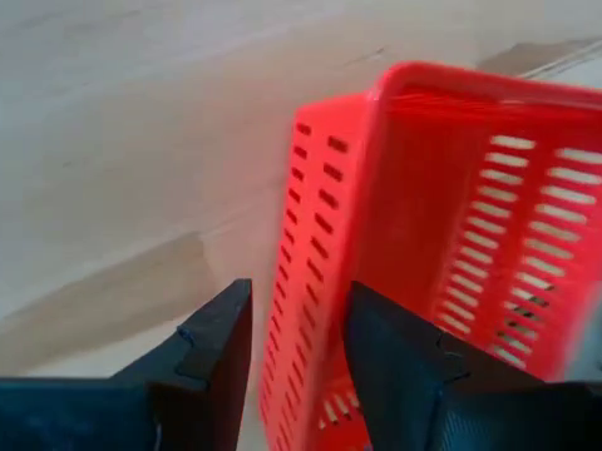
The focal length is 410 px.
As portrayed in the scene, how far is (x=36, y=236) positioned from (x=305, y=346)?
8.6cm

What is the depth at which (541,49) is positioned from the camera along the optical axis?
0.630ft

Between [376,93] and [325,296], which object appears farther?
[325,296]

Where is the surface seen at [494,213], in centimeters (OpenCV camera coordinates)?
(8.4, -0.5, 18.5)

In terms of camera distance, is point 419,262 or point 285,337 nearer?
point 285,337

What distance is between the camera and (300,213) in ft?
0.42

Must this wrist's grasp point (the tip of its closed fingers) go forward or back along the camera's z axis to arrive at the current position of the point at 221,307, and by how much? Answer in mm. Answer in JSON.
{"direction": "back", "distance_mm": 26}

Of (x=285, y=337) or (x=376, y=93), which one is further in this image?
(x=285, y=337)

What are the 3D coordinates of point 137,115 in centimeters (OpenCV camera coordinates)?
(-4.9, -3.3, 11.7)

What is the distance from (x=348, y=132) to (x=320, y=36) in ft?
0.19

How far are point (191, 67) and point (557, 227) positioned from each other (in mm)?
154

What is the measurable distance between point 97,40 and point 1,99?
0.096 ft

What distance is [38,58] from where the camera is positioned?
100mm

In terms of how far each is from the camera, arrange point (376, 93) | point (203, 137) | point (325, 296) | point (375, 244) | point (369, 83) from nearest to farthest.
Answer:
point (376, 93) < point (325, 296) < point (203, 137) < point (369, 83) < point (375, 244)

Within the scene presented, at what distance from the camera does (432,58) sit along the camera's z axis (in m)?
0.16

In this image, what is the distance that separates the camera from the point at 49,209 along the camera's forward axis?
11.4cm

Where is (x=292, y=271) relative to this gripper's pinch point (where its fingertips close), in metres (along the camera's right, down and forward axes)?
(-0.003, -0.005, 0.022)

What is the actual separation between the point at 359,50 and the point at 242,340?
0.11 metres

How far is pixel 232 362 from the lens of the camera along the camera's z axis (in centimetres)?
7.1

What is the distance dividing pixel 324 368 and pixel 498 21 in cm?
15.7

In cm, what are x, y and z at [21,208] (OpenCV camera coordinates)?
(-8.0, -0.5, 11.0)

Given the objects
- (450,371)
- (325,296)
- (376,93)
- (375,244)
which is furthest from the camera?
(375,244)

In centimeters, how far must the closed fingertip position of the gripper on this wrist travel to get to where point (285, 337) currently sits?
3.3

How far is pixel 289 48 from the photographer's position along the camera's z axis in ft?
0.44

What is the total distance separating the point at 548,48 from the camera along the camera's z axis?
194 mm

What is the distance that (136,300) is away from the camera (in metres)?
0.14

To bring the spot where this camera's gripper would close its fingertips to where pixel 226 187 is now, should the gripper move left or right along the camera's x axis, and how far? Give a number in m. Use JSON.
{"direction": "left", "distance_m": 0.027}
